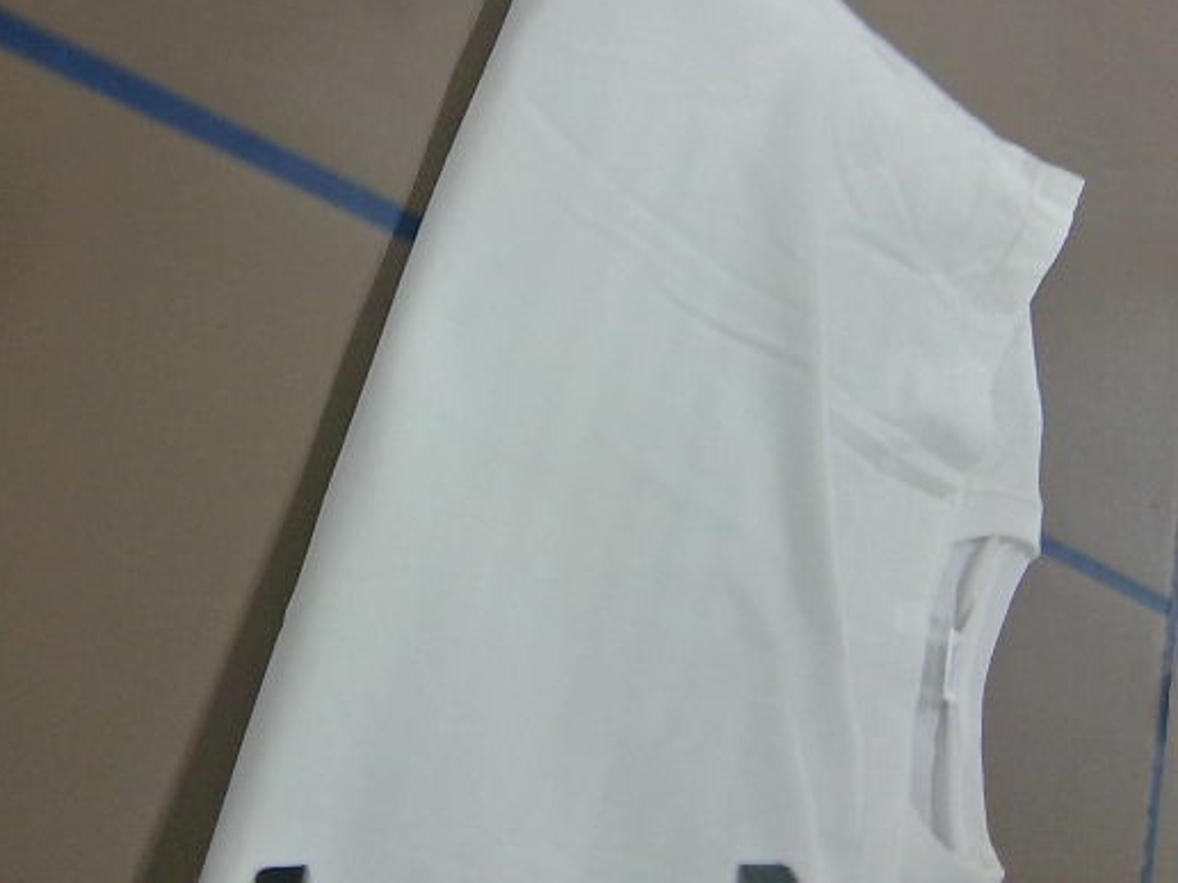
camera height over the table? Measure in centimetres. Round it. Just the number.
28

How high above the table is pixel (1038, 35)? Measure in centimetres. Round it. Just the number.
0

